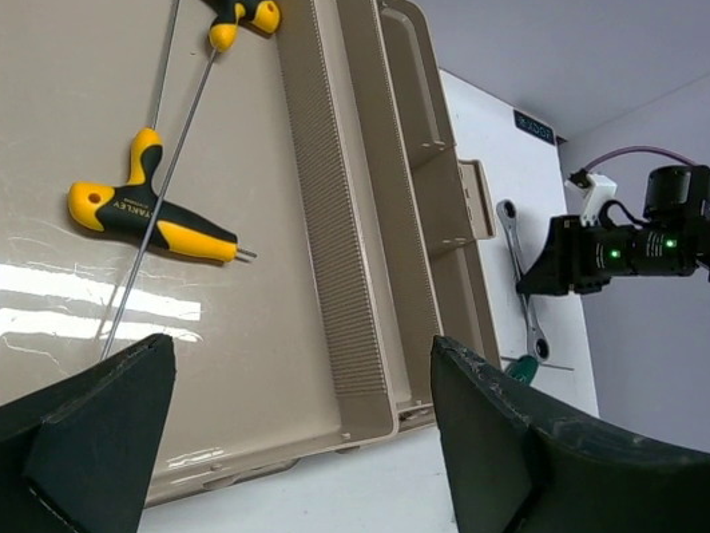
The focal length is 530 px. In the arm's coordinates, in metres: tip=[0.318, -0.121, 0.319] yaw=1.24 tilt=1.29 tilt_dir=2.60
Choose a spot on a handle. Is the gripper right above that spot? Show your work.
Handle: at (238, 2)
Going straight down, the gripper lands at: (164, 391)
Offset right in the image ≈ 0.011 m
Offset up in the image ≈ 0.212 m
Image right, in the arm's axes = (cos(yaw), sin(yaw)) = (cos(1.24), sin(1.24)) = (0.325, 0.946)
Image up, in the arm's axes = (-sin(yaw), cos(yaw)) = (-0.946, 0.325)
Move = offset right × image right + offset up × image up = 0.011 × (0.325, 0.946) + 0.212 × (-0.946, 0.325) = (-0.197, 0.079) m
Target = tip + move = (0.318, -0.121) + (-0.197, 0.079) = (0.121, -0.042) m
Length of the move = √((-0.197)² + 0.079²) = 0.212 m
Lined up (within 0.02 m)? 0.212 ≥ 0.02, so no
